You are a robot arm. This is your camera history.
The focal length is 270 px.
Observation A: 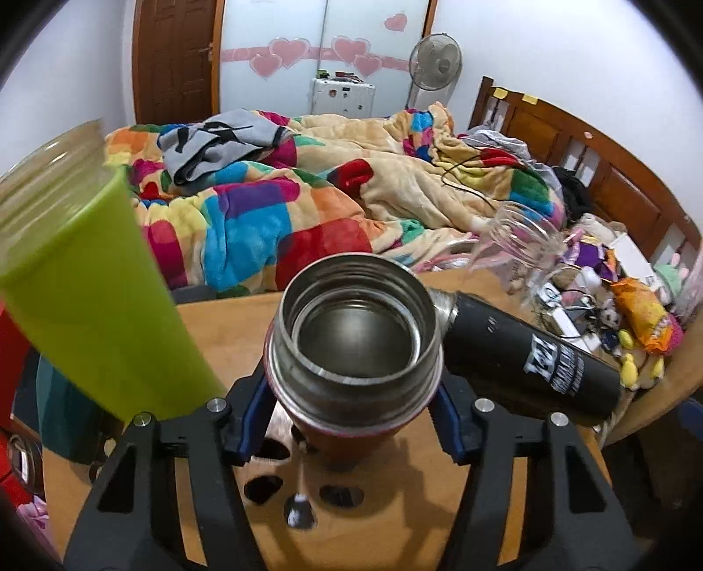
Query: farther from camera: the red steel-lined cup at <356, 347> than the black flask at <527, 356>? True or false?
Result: false
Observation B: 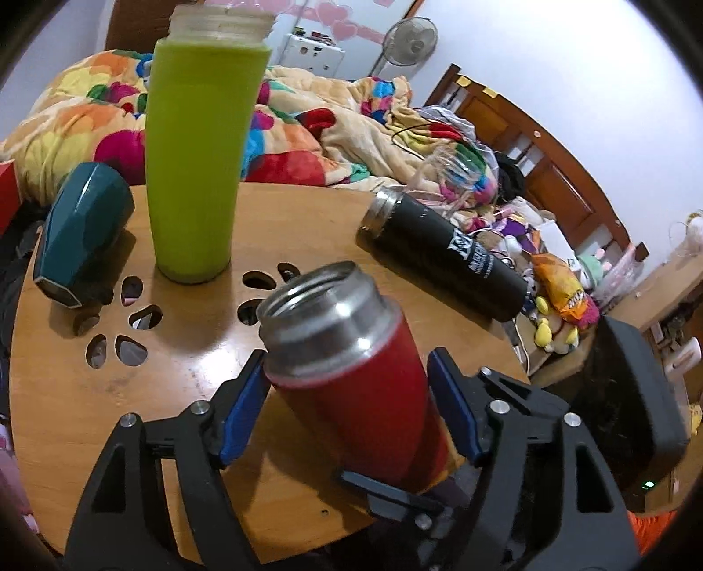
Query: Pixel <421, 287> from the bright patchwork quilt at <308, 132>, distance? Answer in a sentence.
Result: The actual distance between pixel <421, 287> and the bright patchwork quilt at <308, 132> is close to 42.7 cm.
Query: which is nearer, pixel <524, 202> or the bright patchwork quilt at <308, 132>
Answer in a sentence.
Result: Between pixel <524, 202> and the bright patchwork quilt at <308, 132>, the one closer to the camera is the bright patchwork quilt at <308, 132>.
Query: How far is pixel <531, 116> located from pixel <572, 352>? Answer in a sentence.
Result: A straight line from pixel <531, 116> to pixel <572, 352> would be 112.0 cm long.
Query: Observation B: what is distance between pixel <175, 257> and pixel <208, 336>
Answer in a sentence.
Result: In the real scene, pixel <175, 257> and pixel <208, 336> are separated by 5.9 cm, point to point.
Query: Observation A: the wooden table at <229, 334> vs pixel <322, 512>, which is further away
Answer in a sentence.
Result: Of the wooden table at <229, 334> and pixel <322, 512>, the one with the larger depth is the wooden table at <229, 334>.
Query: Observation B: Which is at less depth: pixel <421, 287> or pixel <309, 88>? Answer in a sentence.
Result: Pixel <421, 287> and pixel <309, 88> differ in depth, and the closer of them is pixel <421, 287>.
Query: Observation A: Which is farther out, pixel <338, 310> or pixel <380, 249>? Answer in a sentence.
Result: Between pixel <338, 310> and pixel <380, 249>, the more distant from the lens is pixel <380, 249>.
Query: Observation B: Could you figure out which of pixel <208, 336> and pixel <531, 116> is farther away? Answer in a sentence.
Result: Checking pixel <208, 336> against pixel <531, 116>, the farther from the camera turns out to be pixel <531, 116>.
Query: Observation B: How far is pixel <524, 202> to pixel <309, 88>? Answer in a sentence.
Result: The distance of pixel <524, 202> from pixel <309, 88> is about 96.5 cm.
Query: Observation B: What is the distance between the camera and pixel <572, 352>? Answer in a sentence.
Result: Pixel <572, 352> lies at roughly 65.7 cm from the camera.
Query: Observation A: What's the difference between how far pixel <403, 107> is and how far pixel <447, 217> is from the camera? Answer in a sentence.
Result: Compared with pixel <447, 217>, pixel <403, 107> is farther from the lens by 129.6 cm.
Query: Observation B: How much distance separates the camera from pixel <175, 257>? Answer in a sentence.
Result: Along the camera's viewing axis, pixel <175, 257> is 15.6 cm out.
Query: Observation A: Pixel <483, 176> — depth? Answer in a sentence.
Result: The camera sees pixel <483, 176> at a depth of 63.6 cm.
